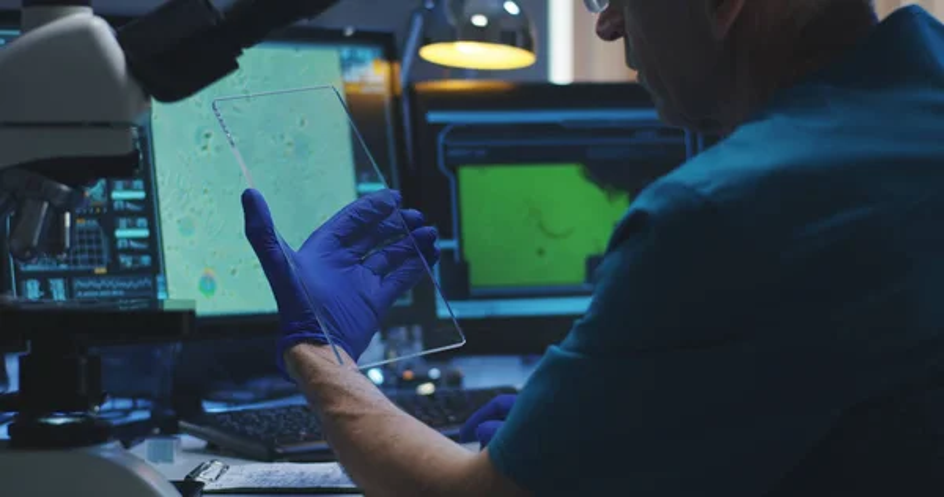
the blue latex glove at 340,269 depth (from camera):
4 ft.
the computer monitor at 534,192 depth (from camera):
6 ft.
